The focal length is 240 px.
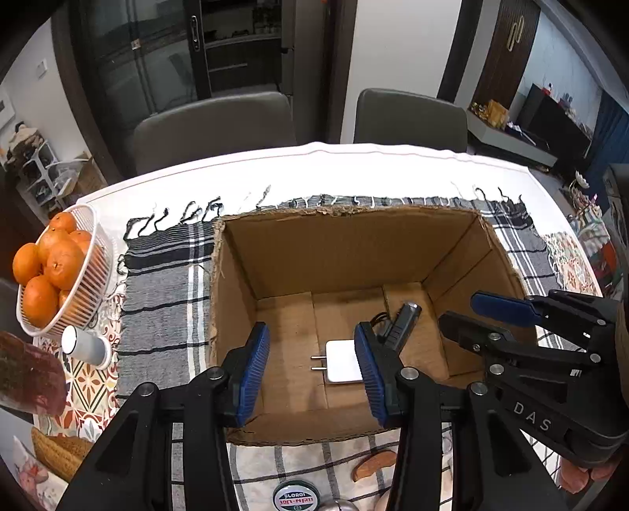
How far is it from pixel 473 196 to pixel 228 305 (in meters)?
0.526

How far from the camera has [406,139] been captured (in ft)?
1.742

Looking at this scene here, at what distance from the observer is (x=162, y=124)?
37.9 centimetres

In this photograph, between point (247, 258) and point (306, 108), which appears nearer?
point (247, 258)

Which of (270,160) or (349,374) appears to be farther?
(270,160)

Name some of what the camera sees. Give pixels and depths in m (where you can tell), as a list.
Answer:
- black clip-like gadget (400, 326): 0.244 m
- open cardboard box (346, 251): 0.215 m
- white plug charger (341, 361): 0.232 m
- round tin (294, 497)
- small white cylinder (84, 347)

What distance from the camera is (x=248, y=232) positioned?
175mm

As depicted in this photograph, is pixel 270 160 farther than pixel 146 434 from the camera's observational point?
Yes

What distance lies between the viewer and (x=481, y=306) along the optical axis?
0.142 meters

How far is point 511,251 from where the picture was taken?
35.7cm

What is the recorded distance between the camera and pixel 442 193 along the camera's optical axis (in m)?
0.419

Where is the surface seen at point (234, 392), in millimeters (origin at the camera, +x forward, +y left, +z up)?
(68, 25, -41)

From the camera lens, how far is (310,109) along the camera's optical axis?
133.0 centimetres

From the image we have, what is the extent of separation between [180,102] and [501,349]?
155.6 centimetres

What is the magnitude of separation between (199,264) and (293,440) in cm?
27.6

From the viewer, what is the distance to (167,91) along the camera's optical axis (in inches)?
34.79

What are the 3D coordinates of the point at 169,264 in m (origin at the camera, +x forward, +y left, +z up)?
(0.311, 0.209, 0.004)

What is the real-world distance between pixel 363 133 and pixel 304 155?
183 millimetres
